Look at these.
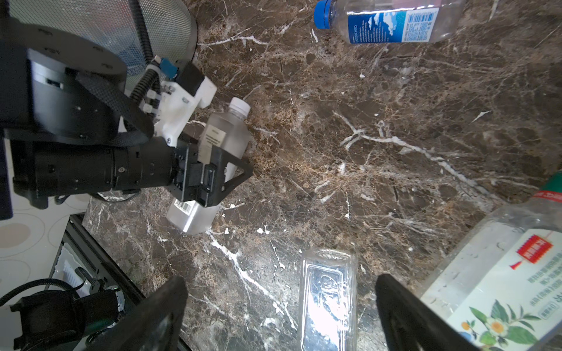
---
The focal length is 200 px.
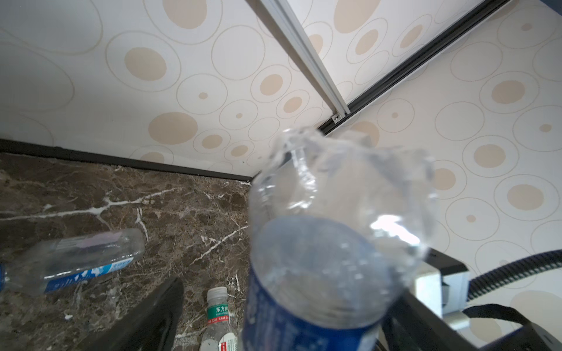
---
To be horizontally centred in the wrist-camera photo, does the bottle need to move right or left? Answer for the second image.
right

